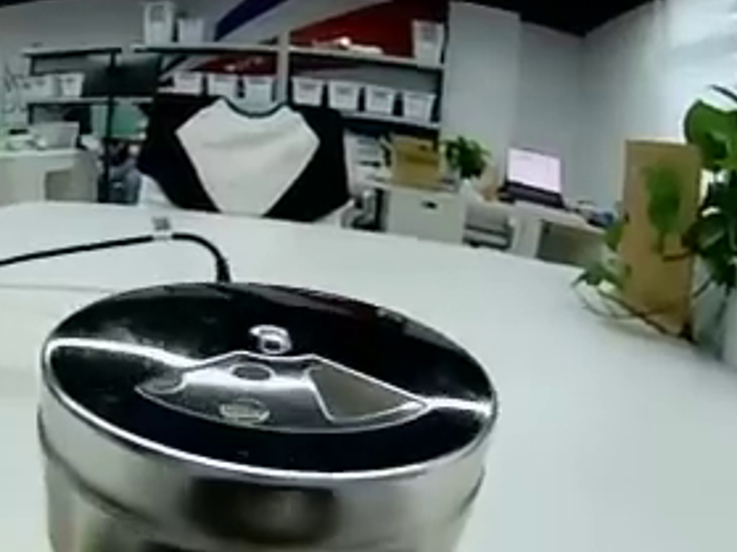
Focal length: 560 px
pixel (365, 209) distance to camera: 143.7 inches
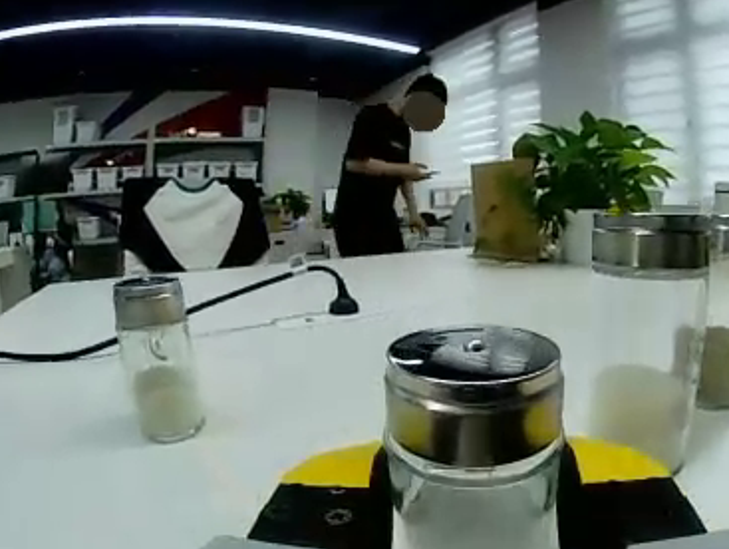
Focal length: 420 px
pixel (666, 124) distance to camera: 74.5 inches
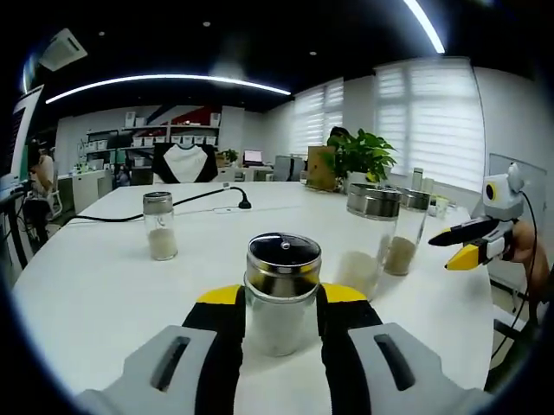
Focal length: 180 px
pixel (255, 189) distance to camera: 33.5 inches
